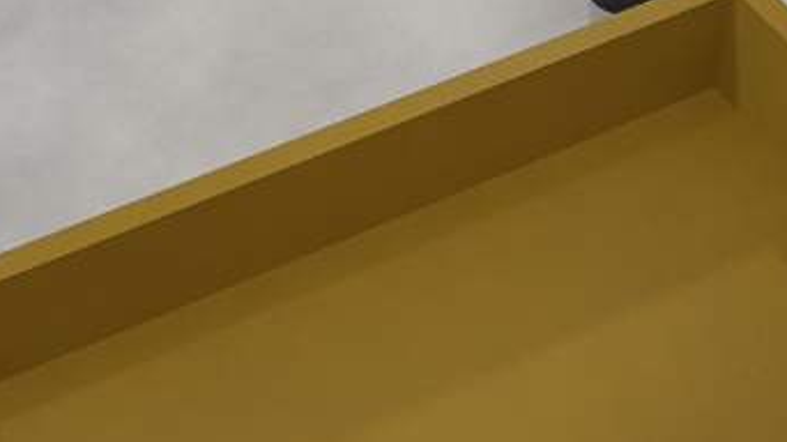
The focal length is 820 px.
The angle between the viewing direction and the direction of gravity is 39 deg.
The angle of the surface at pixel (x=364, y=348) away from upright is 90 deg.
